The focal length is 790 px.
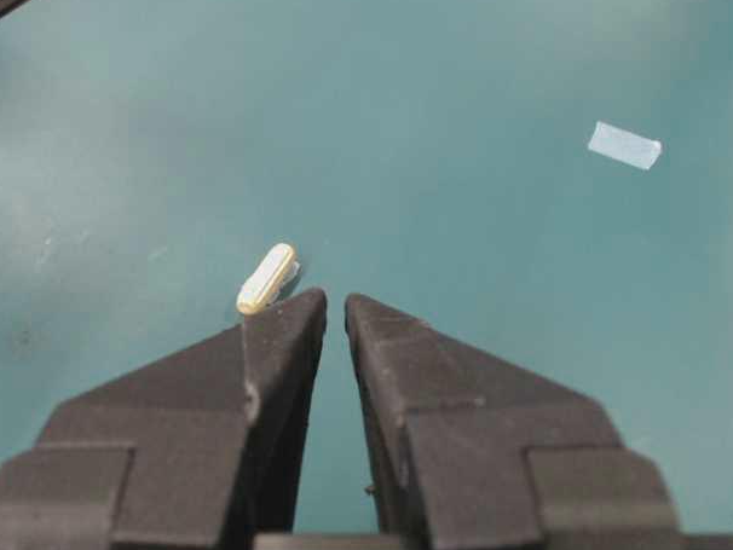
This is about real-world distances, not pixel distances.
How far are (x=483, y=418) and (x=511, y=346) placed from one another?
0.152 m

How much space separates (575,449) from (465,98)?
0.233m

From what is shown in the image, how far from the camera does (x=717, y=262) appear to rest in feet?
0.902

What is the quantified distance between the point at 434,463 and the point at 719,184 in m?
0.260

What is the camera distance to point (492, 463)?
0.262 feet

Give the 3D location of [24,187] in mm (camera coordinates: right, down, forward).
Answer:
(-102, -26, 233)

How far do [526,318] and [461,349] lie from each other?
0.438 feet

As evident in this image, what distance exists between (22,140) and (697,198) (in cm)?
23.4

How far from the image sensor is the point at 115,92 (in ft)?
0.861

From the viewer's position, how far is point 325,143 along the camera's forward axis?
0.882 feet

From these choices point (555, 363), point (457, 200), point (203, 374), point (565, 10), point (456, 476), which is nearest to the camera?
point (456, 476)

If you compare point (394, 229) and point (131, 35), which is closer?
point (394, 229)

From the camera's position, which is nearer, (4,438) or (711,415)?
(4,438)

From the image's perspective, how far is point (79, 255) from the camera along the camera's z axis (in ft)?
0.733

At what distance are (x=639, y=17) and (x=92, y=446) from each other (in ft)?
1.116

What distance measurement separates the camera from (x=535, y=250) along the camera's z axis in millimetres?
260

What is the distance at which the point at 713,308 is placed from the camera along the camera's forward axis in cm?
26.2

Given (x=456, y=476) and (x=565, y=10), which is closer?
(x=456, y=476)

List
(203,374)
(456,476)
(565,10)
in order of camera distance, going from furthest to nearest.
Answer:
(565,10), (203,374), (456,476)

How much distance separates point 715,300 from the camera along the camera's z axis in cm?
26.4

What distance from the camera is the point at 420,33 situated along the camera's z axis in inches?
12.39

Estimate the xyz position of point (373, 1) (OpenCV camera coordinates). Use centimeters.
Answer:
(0.3, -11.1, 32.0)

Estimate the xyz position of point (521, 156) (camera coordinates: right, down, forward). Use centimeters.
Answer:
(5.6, -4.3, 28.5)
